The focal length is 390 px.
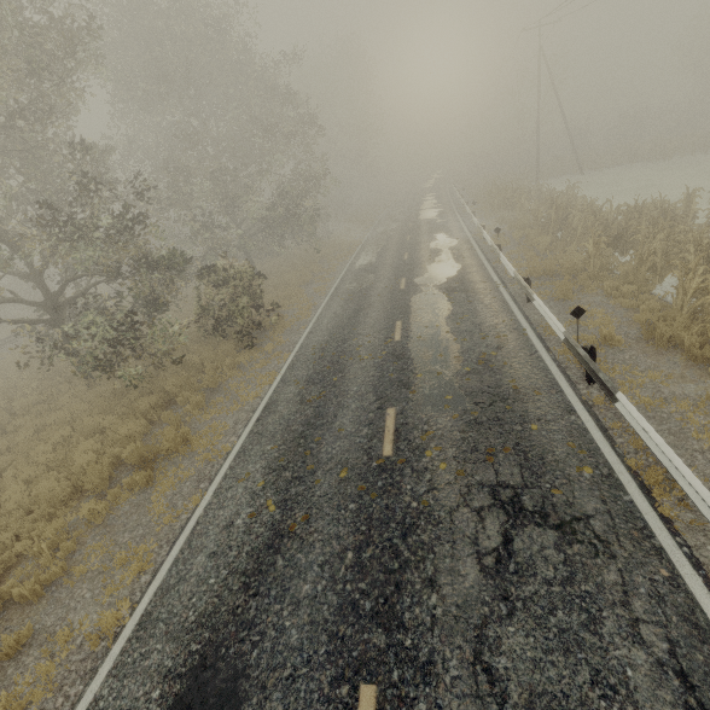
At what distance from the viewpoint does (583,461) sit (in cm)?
636

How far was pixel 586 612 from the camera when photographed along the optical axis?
4.47 metres

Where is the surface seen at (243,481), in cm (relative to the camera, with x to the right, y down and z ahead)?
(-226, 253, 780)

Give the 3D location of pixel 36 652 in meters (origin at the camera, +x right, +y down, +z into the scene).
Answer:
(-4.75, 4.43, 5.75)

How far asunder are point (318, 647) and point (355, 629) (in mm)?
482

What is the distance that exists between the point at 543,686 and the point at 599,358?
6.97 meters

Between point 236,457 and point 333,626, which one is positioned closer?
point 333,626

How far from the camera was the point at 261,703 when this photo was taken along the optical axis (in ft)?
14.2

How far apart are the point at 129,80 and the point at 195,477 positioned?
20.5 metres

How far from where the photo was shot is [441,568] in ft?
17.2

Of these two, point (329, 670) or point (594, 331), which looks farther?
point (594, 331)

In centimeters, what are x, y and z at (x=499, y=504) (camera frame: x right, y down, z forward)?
(216, 223, 593)

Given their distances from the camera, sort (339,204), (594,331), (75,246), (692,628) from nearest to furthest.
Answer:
(692,628)
(594,331)
(75,246)
(339,204)

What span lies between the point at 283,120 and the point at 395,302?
1520cm

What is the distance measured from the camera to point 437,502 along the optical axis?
20.2ft

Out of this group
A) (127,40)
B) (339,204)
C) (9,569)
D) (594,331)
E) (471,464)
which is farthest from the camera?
(339,204)

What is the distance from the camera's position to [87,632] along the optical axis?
5.86 m

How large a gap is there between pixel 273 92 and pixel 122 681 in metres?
26.0

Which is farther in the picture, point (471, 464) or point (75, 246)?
point (75, 246)

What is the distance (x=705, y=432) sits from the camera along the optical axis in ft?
21.2

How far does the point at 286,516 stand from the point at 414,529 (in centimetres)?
222

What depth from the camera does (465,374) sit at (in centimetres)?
929

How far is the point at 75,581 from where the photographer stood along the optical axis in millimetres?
6775
